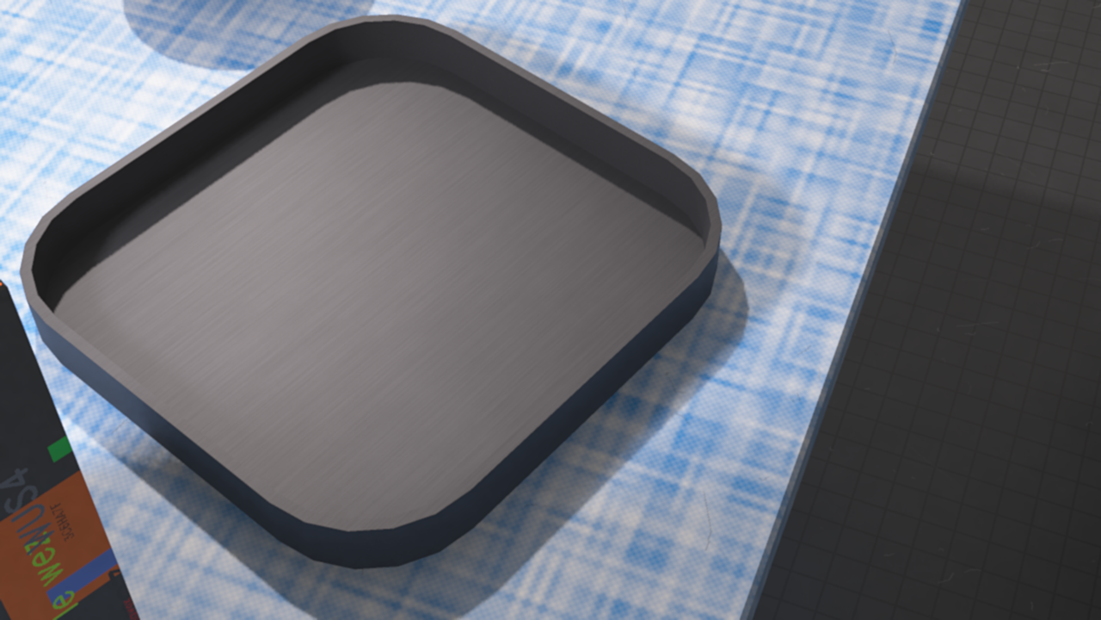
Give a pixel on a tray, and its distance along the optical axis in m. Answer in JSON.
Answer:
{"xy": [373, 283], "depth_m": 0.605}

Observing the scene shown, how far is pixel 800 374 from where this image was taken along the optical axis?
57.9 centimetres

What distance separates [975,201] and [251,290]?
1036mm

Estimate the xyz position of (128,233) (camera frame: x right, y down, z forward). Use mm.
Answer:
(-170, -31, 622)

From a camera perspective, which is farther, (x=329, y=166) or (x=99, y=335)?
(x=329, y=166)

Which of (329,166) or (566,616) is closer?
(566,616)

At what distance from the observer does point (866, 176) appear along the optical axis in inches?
25.55

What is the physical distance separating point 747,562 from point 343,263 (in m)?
0.201

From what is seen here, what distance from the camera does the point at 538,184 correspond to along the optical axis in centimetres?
64.1

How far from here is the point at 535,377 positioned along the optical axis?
1.884 feet

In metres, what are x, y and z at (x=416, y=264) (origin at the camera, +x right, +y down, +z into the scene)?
(-0.053, -0.018, 0.611)

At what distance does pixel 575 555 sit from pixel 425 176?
191 millimetres

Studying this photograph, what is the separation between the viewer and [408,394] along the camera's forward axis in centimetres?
56.9

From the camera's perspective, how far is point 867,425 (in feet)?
4.310

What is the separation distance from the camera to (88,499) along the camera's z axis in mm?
398

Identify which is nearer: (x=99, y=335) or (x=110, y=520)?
(x=110, y=520)

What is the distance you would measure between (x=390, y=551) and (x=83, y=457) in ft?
0.404

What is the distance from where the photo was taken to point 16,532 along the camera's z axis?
38.6cm
